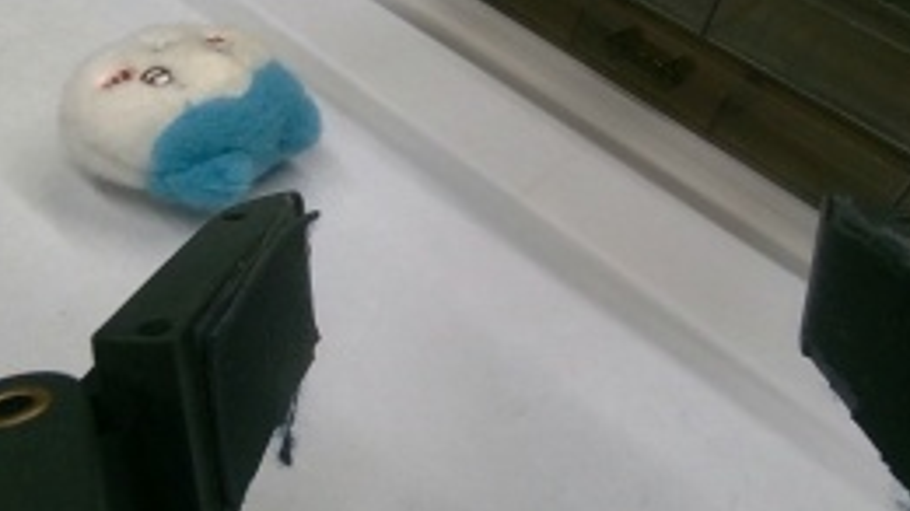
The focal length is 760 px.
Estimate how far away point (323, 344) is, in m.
0.184
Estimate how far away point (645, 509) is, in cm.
17.4
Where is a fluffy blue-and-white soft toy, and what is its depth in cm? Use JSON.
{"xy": [187, 113], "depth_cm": 19.1}
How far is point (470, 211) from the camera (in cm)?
23.6
